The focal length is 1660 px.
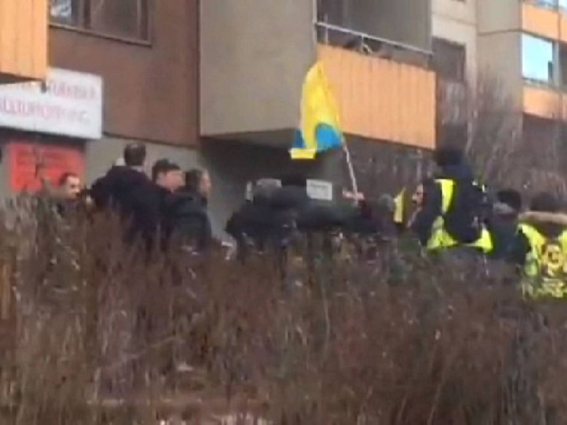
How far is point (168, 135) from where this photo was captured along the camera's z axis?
18864mm

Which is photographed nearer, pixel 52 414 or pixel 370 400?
pixel 52 414

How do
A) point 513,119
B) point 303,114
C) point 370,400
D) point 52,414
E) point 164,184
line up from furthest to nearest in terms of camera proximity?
point 513,119
point 303,114
point 164,184
point 370,400
point 52,414

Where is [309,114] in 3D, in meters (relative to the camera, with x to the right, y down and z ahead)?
(0.24, -0.91, 15.33)

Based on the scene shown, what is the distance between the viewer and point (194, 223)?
10228 millimetres

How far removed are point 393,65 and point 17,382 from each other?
14.1 m

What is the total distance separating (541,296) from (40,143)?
8.65 m

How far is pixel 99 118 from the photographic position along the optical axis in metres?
17.6

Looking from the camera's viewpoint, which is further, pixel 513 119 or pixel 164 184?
pixel 513 119

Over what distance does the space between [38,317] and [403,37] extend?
15.7 m

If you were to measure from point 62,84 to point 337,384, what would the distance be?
968 centimetres

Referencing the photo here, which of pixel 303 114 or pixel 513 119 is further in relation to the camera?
pixel 513 119

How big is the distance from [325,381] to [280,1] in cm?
1169

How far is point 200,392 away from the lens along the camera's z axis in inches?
293

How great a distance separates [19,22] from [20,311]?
8.53 metres

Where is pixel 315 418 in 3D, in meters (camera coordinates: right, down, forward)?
(0.15, 0.98, 7.86)

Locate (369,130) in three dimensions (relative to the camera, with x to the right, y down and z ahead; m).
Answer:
(1.02, -0.98, 19.75)

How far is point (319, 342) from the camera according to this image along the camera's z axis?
8124 mm

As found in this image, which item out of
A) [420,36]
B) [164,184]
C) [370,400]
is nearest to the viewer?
[370,400]

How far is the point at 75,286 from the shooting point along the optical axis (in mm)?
7241

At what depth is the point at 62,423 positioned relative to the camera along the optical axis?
6726 millimetres

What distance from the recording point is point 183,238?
8.99 meters

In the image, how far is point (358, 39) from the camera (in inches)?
811
